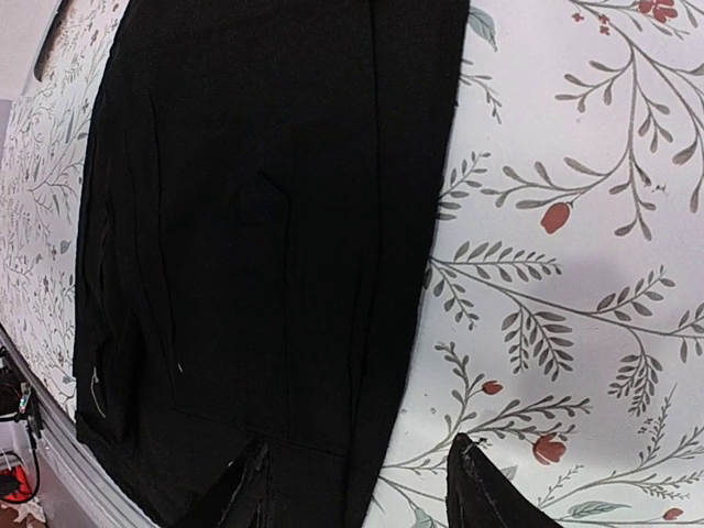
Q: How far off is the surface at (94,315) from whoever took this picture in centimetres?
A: 21.9
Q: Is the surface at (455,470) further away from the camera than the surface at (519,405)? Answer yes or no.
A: no
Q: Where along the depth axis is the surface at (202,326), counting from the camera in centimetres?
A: 16.6
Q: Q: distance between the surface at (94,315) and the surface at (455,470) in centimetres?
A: 25.0
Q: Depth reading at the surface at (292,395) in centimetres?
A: 14.4
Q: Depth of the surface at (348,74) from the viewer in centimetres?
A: 13.0
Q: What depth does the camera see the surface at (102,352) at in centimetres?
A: 20.3
